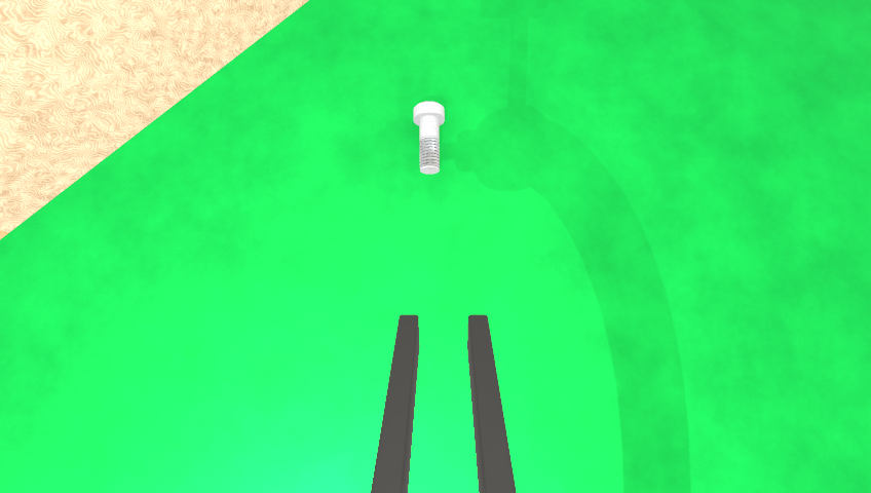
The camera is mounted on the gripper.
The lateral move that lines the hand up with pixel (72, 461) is 31 centimetres left.
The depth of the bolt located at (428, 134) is 40 centimetres.
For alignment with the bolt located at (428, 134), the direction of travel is left.
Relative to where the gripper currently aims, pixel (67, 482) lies 31 centimetres left and 22 centimetres down.
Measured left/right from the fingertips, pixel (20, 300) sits 38 centimetres left.
